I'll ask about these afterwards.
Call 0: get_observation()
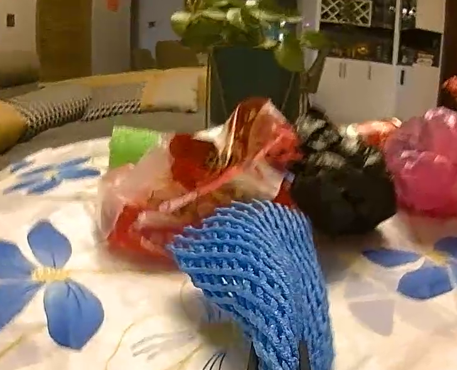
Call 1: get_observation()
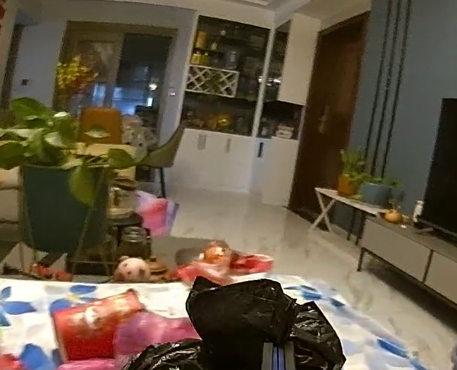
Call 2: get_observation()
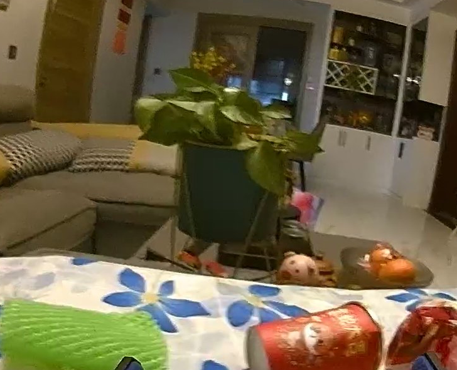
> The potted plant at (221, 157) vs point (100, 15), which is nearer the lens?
Of the potted plant at (221, 157) and point (100, 15), the one in front from the camera's view is the potted plant at (221, 157).
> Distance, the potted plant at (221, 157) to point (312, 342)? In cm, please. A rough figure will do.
distance from the potted plant at (221, 157) to point (312, 342) is roughly 37cm
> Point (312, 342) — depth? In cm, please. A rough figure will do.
From the lens, point (312, 342) is about 23cm away.
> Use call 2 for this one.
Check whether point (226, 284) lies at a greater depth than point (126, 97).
No.
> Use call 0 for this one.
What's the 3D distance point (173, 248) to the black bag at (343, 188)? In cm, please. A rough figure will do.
The actual distance between point (173, 248) and the black bag at (343, 188) is close to 10cm.
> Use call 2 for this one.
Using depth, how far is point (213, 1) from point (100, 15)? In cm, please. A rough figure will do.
The distance from point (213, 1) to point (100, 15) is 206cm.
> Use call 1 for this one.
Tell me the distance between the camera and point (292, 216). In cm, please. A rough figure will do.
The z-distance from the camera to point (292, 216) is 408cm.
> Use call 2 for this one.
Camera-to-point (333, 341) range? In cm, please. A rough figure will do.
The image puts point (333, 341) at a depth of 23cm.
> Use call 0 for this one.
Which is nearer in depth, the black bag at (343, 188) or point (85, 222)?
Of the black bag at (343, 188) and point (85, 222), the camera is closer to the black bag at (343, 188).
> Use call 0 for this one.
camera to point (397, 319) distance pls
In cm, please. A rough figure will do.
The distance from the camera to point (397, 319) comes out to 17cm.
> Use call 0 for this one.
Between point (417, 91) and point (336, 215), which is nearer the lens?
Weighing point (336, 215) against point (417, 91) for camera distance, the nearer is point (336, 215).
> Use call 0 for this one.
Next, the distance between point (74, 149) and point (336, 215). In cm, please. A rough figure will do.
The vector from point (74, 149) to point (336, 215) has a length of 36cm.
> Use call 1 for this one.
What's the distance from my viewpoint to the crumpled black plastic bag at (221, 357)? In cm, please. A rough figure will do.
Measured from the camera, the crumpled black plastic bag at (221, 357) is 12cm away.
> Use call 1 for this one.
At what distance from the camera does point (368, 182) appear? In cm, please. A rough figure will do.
The distance between the lens and point (368, 182) is 269cm.
